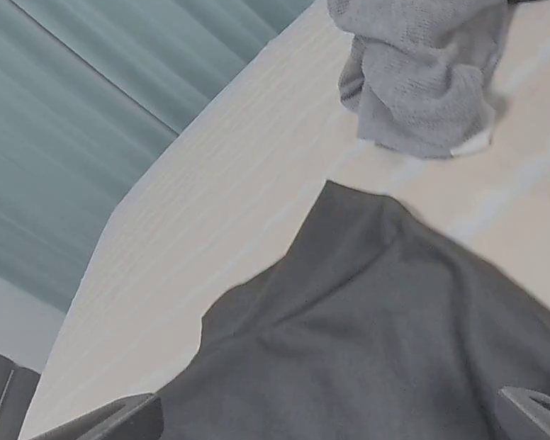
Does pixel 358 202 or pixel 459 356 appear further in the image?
pixel 358 202

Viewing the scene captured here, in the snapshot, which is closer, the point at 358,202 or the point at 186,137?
the point at 358,202

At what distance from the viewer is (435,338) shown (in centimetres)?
15.5

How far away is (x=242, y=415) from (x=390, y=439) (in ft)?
0.327

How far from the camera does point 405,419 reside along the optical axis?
0.485 ft

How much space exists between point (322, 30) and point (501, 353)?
0.680 metres

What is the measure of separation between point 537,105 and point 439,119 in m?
0.067

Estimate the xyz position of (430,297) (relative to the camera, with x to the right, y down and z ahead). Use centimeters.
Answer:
(7.7, 3.9, 17.0)

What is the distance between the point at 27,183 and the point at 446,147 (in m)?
2.016

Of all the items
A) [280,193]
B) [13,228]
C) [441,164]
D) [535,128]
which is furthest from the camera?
[13,228]

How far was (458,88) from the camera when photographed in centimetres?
19.2

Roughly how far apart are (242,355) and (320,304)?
6.7cm

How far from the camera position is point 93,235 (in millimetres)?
1928

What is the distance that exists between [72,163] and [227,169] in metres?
1.411

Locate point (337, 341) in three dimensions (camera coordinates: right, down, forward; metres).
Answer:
(0.034, 0.067, 0.196)

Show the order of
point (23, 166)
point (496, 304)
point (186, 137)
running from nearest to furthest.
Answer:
point (496, 304)
point (186, 137)
point (23, 166)

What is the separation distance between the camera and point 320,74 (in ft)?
1.677

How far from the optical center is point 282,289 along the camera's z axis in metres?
0.237

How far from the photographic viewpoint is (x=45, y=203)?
1.777 metres

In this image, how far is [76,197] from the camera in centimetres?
176.6

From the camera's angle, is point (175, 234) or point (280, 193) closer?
point (280, 193)

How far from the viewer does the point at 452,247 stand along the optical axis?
0.172 meters

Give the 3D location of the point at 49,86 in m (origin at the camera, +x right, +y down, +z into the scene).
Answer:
(-0.970, -0.559, 1.401)
